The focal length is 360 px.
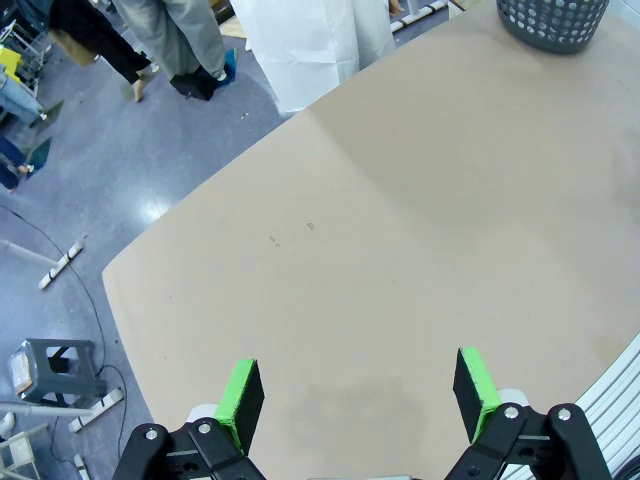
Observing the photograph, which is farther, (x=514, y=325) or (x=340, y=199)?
(x=340, y=199)

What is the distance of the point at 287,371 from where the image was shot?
0.45 meters

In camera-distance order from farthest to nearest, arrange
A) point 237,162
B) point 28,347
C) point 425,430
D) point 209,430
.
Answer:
point 28,347 → point 237,162 → point 425,430 → point 209,430

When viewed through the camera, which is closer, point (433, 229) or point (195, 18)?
point (433, 229)

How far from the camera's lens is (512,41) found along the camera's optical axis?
1.668 feet

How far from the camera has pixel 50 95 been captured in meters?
2.73

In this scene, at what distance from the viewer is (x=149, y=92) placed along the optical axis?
6.965 ft

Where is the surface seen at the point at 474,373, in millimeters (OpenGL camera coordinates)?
(51, -43, -106)

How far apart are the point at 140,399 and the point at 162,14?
6.430 feet

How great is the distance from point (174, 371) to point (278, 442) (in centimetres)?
19.2

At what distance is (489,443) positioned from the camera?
0.241 feet

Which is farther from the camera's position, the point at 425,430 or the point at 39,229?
the point at 39,229

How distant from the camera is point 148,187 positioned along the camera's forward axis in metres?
1.82

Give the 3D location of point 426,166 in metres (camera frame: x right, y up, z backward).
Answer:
(0.150, 0.108, -0.482)

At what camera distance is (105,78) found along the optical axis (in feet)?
7.92

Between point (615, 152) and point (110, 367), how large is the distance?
2037mm

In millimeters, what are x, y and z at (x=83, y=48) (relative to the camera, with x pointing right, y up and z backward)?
(-1575, 1308, -1803)

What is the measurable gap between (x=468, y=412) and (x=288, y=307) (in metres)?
0.38

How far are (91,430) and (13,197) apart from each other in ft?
7.27

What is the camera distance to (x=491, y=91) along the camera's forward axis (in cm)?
48.9

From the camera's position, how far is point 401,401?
39.8 cm

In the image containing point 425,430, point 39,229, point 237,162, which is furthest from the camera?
point 39,229

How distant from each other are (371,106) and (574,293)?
40.3cm
